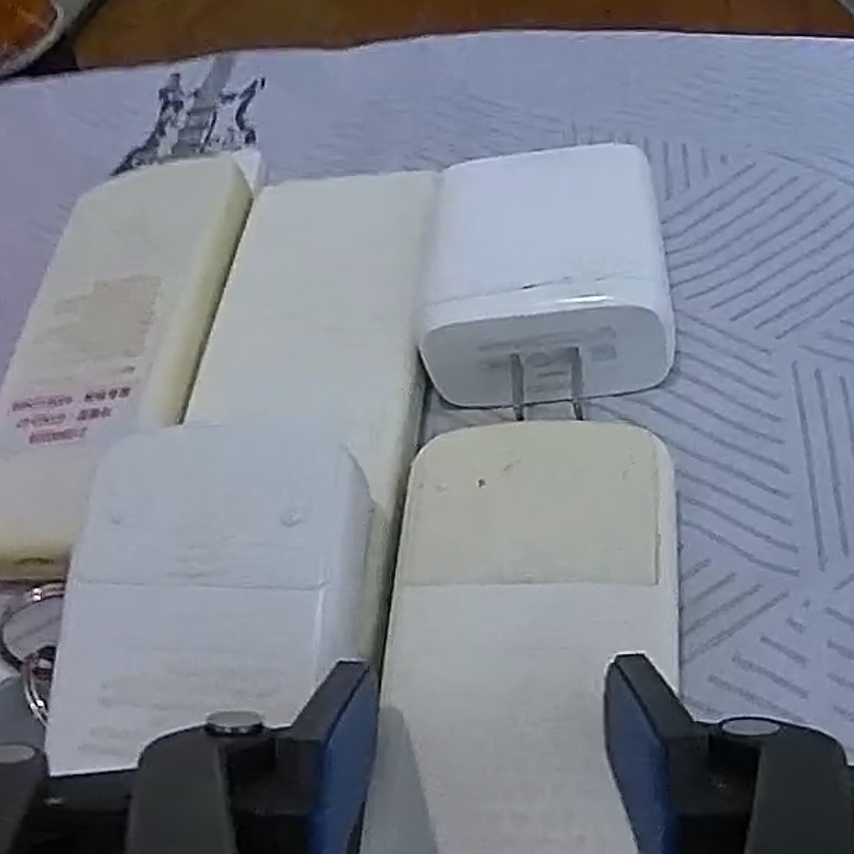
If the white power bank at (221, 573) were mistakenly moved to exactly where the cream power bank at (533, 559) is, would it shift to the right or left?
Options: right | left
right
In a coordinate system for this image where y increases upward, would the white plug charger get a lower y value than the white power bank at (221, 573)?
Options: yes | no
no
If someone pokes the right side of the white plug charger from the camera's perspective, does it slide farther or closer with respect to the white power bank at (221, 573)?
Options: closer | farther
closer
